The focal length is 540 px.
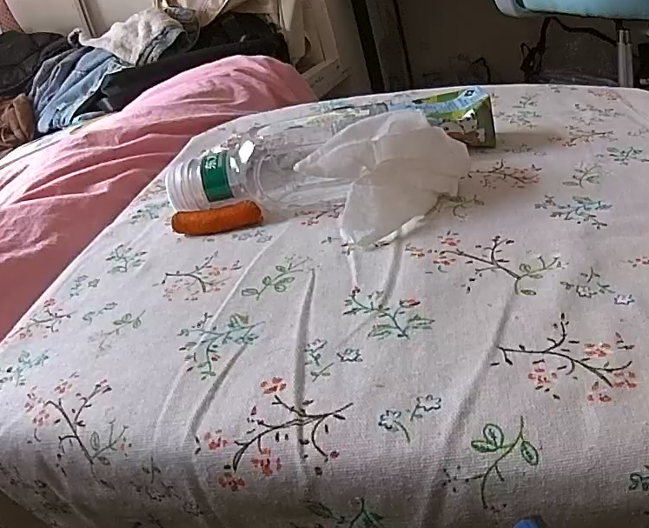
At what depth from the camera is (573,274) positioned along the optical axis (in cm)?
23.9

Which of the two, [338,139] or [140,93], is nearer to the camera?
[338,139]

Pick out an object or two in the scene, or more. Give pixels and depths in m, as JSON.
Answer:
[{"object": "plastic bottle", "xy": [264, 166], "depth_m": 0.366}, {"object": "green carton", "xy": [455, 116], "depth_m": 0.401}, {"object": "crumpled tissue", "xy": [390, 170], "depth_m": 0.326}]

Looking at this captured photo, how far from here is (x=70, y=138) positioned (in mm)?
618

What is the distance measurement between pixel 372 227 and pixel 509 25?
5.147 ft

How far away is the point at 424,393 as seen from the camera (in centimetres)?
19.1

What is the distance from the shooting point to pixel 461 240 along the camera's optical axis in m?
0.29

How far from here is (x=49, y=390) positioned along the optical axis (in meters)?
0.25

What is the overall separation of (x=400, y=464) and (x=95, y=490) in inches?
6.06

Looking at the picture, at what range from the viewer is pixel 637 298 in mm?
213

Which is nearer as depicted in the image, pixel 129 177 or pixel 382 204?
pixel 382 204

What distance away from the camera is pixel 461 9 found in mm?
1578

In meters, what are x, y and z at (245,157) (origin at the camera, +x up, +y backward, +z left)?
(0.077, -0.374, 0.056)

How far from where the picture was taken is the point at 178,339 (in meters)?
0.27

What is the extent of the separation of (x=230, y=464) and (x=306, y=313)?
9.2 centimetres

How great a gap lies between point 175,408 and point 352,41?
1237mm

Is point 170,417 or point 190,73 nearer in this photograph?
point 170,417

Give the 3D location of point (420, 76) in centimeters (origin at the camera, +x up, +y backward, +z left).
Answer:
(66.0, -174.4, -32.2)
